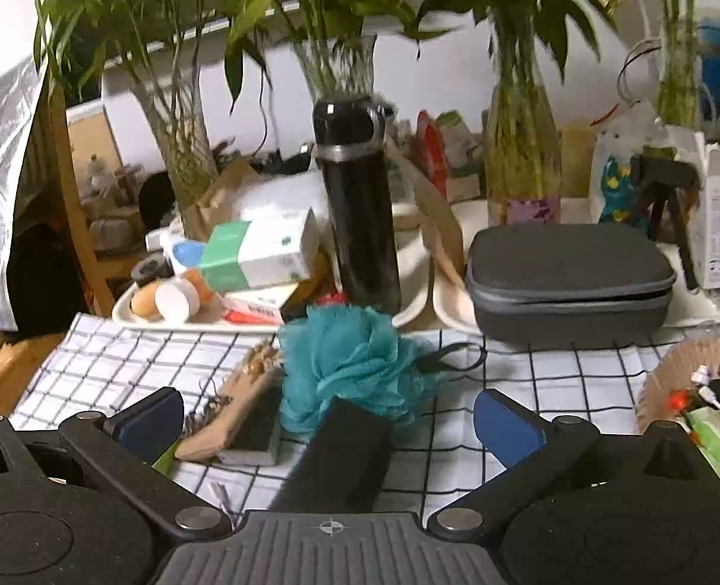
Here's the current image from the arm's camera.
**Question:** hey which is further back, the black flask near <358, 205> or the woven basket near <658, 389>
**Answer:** Looks like the black flask.

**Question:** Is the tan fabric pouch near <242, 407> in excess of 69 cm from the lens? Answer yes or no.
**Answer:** No.

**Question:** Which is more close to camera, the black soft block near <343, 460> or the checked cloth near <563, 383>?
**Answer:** Going with the black soft block.

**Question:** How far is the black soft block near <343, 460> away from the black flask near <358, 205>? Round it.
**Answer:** Roughly 25 cm in a straight line.

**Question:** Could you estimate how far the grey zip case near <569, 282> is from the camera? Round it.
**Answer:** The depth is 37 cm.

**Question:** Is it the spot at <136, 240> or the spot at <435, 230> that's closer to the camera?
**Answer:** The spot at <435, 230> is nearer.

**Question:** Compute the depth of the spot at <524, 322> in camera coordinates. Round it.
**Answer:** It's about 38 cm away.

